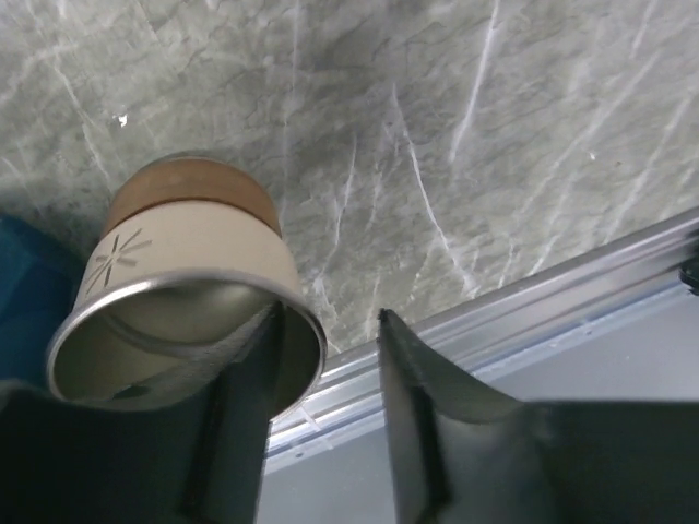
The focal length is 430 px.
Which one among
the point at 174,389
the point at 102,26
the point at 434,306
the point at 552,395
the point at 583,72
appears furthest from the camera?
the point at 552,395

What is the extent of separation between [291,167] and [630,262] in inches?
9.83

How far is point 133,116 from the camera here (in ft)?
0.51

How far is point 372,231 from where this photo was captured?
21.7 centimetres

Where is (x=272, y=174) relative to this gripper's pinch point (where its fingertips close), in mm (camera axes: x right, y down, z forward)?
(-26, -56, 33)

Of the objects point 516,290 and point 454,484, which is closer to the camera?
point 454,484

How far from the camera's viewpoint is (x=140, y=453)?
0.172ft

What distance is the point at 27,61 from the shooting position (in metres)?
0.14

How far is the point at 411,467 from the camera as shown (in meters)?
0.07

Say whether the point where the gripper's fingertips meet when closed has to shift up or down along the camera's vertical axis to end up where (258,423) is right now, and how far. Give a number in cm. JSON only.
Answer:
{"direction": "down", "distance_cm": 2.2}

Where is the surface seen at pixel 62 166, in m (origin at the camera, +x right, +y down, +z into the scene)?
(-0.106, -0.037, 0.158)

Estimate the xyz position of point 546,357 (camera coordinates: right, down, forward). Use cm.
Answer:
(15.8, 7.4, 33.9)

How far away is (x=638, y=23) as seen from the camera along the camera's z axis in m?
0.18

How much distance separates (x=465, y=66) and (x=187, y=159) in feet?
0.39

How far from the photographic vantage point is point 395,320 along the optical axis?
12.9 cm

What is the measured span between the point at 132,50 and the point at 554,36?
16.5 cm

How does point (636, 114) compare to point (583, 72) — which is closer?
point (583, 72)

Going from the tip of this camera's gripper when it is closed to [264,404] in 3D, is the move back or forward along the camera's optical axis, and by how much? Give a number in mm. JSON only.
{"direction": "back", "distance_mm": 34}

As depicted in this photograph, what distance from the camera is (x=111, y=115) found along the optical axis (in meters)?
0.15

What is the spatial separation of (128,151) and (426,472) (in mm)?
156

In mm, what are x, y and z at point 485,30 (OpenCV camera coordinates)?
(55, -94, 169)

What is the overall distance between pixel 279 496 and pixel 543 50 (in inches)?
14.64

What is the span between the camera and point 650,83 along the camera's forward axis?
20.7 cm

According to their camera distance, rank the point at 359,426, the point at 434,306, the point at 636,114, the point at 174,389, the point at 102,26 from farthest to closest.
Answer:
the point at 359,426
the point at 434,306
the point at 636,114
the point at 102,26
the point at 174,389

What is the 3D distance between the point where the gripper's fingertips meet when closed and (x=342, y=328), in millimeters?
108

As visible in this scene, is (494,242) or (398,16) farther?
(494,242)

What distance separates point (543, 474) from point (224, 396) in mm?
62
